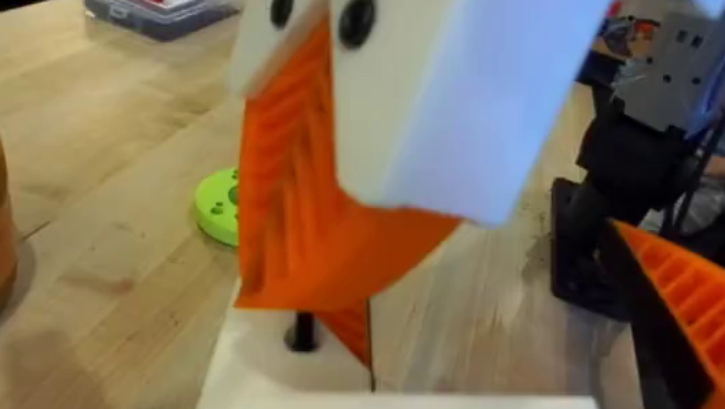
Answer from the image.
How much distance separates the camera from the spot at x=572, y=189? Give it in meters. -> 0.571 meters
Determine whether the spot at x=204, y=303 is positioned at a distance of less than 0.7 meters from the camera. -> yes
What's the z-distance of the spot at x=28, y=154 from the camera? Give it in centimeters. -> 42.8 centimeters
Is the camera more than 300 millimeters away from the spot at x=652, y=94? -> yes
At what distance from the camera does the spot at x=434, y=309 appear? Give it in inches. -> 15.1 inches
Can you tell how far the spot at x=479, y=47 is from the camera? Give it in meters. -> 0.088 meters
